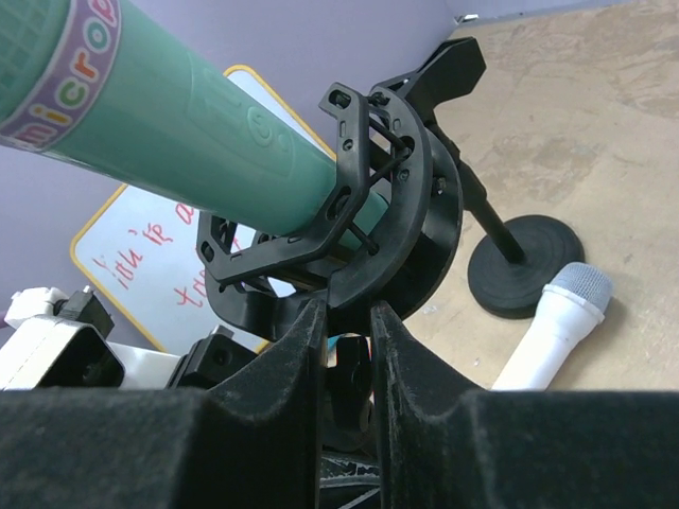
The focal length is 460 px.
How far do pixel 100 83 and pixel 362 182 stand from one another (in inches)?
2.88

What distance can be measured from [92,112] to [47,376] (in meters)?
0.10

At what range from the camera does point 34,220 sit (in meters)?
0.61

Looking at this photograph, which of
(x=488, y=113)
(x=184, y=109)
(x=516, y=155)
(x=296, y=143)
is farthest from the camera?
(x=488, y=113)

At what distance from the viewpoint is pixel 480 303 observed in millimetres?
438

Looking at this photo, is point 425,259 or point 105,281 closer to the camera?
point 425,259

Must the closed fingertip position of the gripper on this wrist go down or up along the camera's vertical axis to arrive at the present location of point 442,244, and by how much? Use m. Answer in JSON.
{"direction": "up", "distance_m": 0.021}

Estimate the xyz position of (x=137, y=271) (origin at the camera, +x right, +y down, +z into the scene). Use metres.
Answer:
(-0.263, 0.023, 0.610)

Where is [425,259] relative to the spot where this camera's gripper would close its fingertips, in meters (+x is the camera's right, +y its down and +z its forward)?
(0.027, -0.016, 0.011)

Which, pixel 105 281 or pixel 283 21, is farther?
pixel 283 21

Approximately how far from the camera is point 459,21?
2.646ft

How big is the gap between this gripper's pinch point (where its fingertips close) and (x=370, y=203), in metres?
0.04

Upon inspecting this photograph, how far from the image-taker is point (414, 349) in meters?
0.10

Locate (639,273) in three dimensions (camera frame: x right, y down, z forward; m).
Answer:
(0.243, 0.015, 0.363)

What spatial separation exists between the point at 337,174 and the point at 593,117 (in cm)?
44.8

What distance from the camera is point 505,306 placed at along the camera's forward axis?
41.0cm

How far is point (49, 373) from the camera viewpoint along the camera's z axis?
0.514 feet

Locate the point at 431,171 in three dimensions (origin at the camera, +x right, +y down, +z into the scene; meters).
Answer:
(0.031, -0.028, 0.153)

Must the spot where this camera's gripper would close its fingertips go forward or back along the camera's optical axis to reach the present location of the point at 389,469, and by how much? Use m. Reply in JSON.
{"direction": "back", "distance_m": 0.065}

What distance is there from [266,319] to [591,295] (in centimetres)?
27.5

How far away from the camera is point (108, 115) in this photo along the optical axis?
102 millimetres

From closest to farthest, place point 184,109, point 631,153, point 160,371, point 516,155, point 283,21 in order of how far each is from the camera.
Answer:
point 184,109 < point 160,371 < point 631,153 < point 516,155 < point 283,21

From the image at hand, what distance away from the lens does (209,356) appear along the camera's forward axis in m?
0.19

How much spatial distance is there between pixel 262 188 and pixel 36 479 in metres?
0.11

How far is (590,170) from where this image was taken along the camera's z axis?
1.471 feet

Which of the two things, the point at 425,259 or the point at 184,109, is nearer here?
the point at 184,109

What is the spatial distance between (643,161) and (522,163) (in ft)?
0.41
